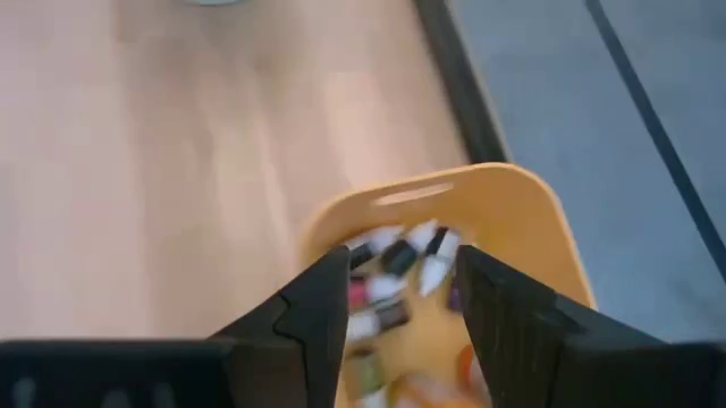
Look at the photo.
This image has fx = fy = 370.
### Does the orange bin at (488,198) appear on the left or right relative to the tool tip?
right

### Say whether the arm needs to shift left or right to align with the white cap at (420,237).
right

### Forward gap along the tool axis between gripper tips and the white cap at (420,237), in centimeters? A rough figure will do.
approximately 13 cm

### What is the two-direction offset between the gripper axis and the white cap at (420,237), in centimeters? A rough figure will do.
3 cm to the right, 5 cm down

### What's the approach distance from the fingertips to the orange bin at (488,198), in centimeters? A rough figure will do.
approximately 13 cm

